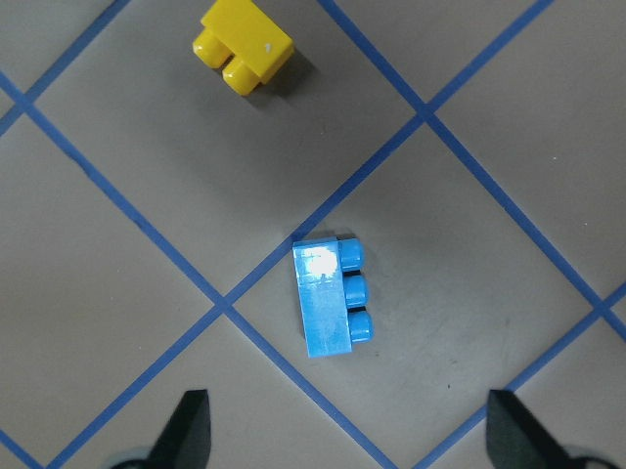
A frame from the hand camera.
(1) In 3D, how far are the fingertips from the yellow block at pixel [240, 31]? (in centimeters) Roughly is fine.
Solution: 29 cm
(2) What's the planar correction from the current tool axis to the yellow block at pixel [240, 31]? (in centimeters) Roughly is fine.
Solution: 7 cm left; 19 cm up
